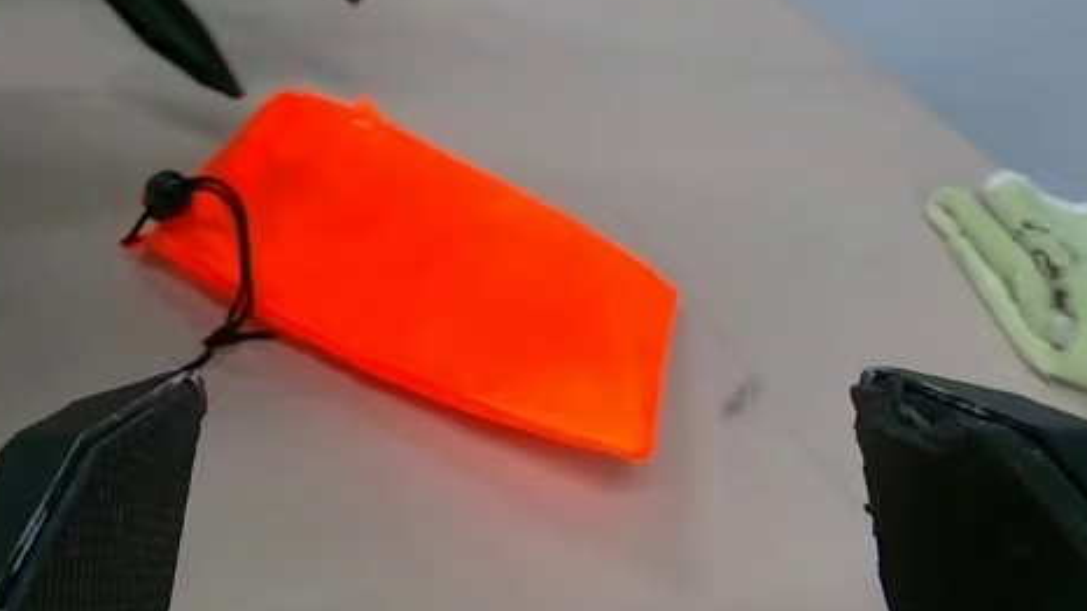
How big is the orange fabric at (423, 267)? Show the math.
Actual span ~ 19.0 cm
Opposite edges: (210, 161), (661, 386)
Span in the image = sqrt((661 - 210)**2 + (386 - 161)**2) = 504 px
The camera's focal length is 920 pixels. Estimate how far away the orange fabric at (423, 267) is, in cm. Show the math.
Distance from the camera = focal length * actual span / span in the image = 920 * 19.0 / 504 = 34.7 cm
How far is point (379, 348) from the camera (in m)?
0.306
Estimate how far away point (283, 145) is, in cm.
37.0
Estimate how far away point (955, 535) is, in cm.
7.9
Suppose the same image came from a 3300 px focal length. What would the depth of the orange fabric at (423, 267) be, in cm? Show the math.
Distance from the camera = focal length * actual span / span in the image = 3300 * 19.0 / 504 = 124.4 cm
